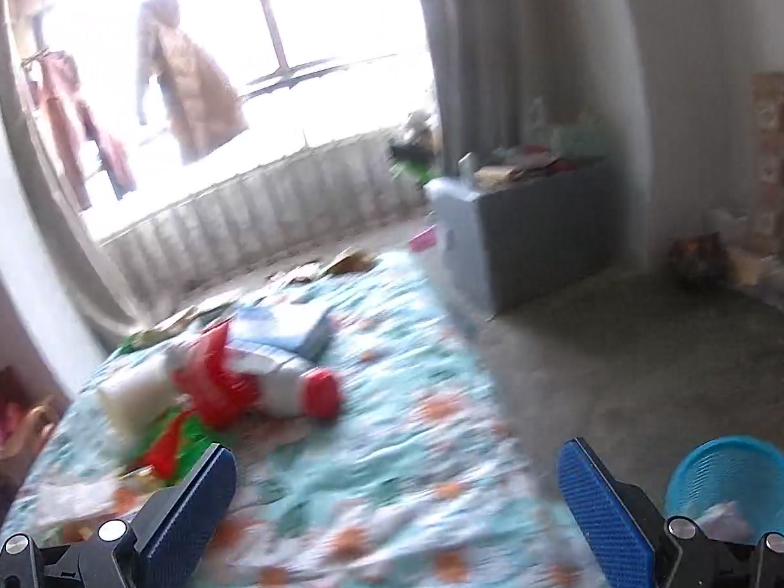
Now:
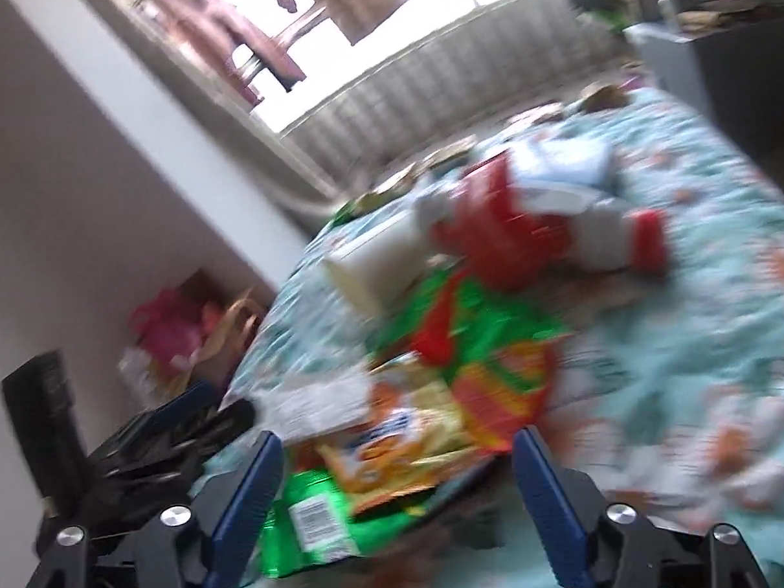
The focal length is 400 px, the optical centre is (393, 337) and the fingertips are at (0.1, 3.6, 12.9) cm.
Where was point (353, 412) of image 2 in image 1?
[103, 505]
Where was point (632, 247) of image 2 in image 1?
[303, 400]
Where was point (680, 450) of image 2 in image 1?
[313, 542]
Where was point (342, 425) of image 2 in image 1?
[96, 513]
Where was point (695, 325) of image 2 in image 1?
[343, 456]
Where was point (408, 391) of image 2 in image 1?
[142, 494]
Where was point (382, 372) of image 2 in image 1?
[126, 479]
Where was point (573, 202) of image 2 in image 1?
[267, 364]
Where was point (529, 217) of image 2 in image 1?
[232, 374]
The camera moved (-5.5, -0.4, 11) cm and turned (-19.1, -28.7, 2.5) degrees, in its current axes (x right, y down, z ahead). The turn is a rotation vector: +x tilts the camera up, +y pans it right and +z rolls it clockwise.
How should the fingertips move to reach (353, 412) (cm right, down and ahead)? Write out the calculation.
In image 1: (103, 505)
Lens distortion: too large to triangulate
Estimated depth ~ 24.6 cm
Right of the camera = (x - centre x) * depth / focal length = (353 - 393) * 24.6 / 400 = -2.5 cm
Down from the camera = (y - centre y) * depth / focal length = (412 - 337) * 24.6 / 400 = 4.6 cm
Offset = (right, down, depth) - fingertips = (-2.5, 4.6, 24.6) - (0.1, 3.6, 12.9) = (-2.6, 1.0, 11.7) cm
Between the fingers? no
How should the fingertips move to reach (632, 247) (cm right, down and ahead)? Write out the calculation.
In image 1: (303, 400)
Lens distortion: too large to triangulate
Estimated depth ~ 20.5 cm
Right of the camera ~ 14.4 cm
Down from the camera ~ -5.4 cm
Offset = (right, down, depth) - fingertips = (14.4, -5.4, 20.5) - (0.1, 3.6, 12.9) = (14.3, -9.0, 7.6) cm
Between the fingers? no
